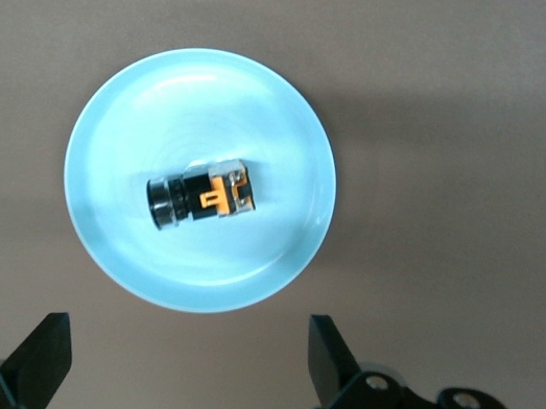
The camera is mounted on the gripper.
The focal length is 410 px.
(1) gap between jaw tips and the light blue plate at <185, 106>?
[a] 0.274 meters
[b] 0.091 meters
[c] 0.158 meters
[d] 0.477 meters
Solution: [c]
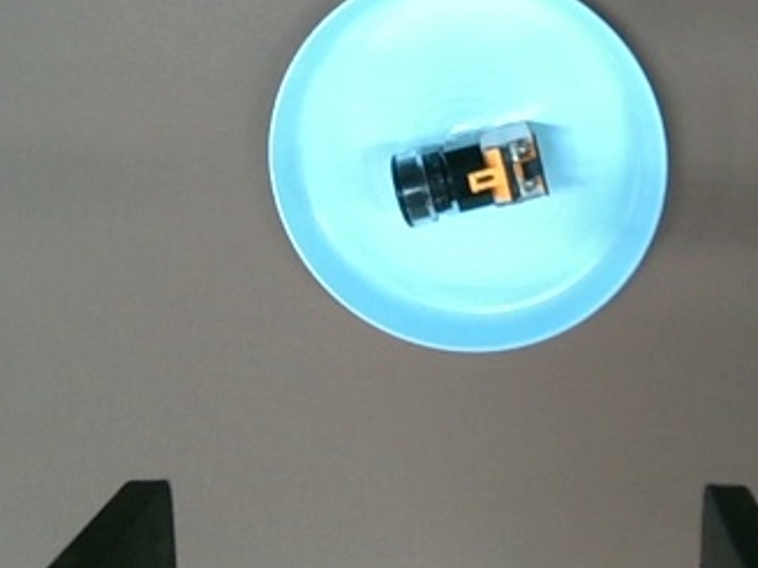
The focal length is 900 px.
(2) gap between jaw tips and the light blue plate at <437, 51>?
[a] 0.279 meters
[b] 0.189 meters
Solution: [a]
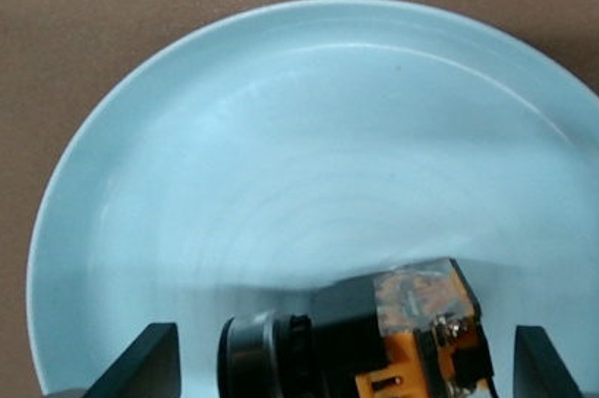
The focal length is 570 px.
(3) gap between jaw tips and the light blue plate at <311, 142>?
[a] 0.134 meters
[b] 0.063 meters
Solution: [b]
